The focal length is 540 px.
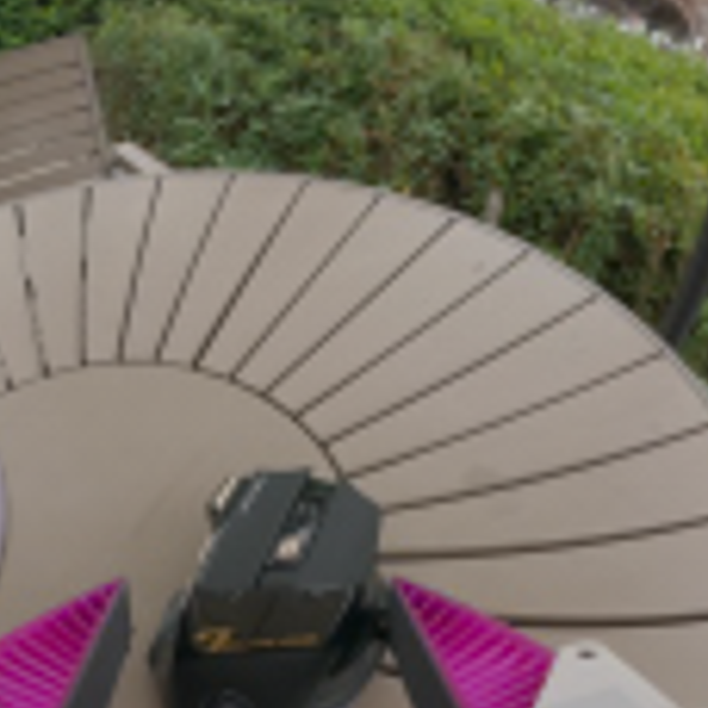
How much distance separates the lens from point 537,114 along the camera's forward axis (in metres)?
1.43

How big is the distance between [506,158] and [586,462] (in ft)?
4.82

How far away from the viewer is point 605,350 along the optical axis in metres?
0.36

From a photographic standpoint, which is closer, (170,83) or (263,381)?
(263,381)

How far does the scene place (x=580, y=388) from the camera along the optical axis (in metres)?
0.33

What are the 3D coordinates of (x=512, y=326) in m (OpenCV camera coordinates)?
(0.111, -0.020, 0.366)

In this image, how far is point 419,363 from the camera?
0.33m

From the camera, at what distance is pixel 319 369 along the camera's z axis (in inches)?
12.33

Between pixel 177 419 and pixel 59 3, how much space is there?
137.42 inches

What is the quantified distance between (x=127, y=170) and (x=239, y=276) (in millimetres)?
688

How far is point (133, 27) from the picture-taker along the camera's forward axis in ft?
7.02

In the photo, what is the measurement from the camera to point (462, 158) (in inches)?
65.12

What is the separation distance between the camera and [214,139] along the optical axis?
2.13 metres

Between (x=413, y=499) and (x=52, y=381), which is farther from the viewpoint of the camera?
(x=52, y=381)

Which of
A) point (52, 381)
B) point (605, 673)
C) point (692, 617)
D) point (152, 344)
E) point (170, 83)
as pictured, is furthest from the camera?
point (170, 83)

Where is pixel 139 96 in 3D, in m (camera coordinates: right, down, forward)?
(-0.956, -1.240, 2.218)

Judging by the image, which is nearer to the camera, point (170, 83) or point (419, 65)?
point (419, 65)

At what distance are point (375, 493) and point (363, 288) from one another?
0.553ft

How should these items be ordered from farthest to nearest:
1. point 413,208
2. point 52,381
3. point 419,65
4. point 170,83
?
point 170,83
point 419,65
point 413,208
point 52,381

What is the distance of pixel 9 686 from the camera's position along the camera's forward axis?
0.259 ft

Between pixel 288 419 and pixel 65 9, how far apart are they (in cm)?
350.8

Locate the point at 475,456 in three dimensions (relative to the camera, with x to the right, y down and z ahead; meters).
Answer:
(0.065, 0.052, 0.278)

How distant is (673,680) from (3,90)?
1132 mm
